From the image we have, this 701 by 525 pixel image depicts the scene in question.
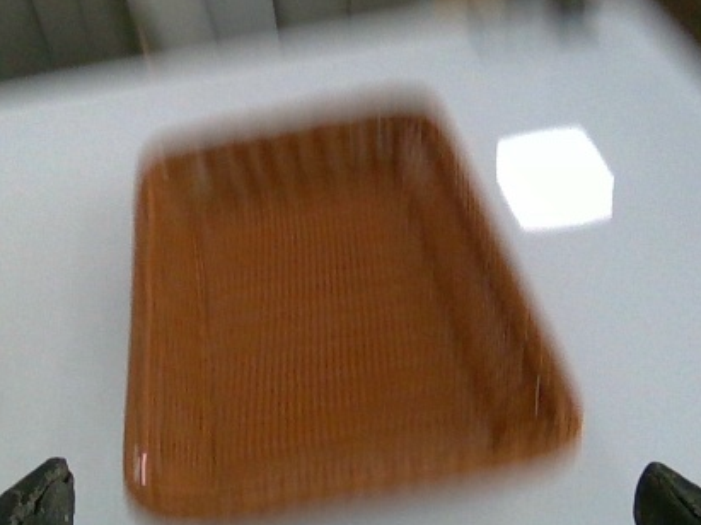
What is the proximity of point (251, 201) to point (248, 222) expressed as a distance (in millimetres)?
19

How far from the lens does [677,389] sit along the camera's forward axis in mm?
457

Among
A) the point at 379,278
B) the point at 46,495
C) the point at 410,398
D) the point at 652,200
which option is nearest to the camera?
the point at 46,495

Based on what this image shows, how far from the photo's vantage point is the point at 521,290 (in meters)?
0.420

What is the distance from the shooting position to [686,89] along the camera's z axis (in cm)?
71.7

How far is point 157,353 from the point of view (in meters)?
0.411

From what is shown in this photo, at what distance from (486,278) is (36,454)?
0.322 m

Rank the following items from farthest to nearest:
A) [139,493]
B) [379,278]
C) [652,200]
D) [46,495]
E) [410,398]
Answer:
[652,200]
[379,278]
[410,398]
[139,493]
[46,495]

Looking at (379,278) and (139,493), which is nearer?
(139,493)

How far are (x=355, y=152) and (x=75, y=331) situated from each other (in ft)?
0.876

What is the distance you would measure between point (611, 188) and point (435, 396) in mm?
281

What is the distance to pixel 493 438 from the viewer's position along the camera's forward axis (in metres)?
0.412

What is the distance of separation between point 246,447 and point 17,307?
0.250 metres

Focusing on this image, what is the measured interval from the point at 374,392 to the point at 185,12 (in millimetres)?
763

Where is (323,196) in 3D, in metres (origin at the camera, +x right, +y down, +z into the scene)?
(-0.024, -0.054, 0.584)

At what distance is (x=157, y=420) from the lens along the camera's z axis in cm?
38.0

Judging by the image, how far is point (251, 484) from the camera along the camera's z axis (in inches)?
15.68

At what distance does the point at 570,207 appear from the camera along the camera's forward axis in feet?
1.934

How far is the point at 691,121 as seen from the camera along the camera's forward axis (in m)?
0.677

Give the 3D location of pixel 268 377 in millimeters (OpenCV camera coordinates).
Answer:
(-56, 79, 456)

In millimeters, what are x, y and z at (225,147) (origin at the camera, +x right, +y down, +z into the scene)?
(-102, -93, 556)

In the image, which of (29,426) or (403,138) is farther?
(403,138)

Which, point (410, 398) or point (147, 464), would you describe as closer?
point (147, 464)
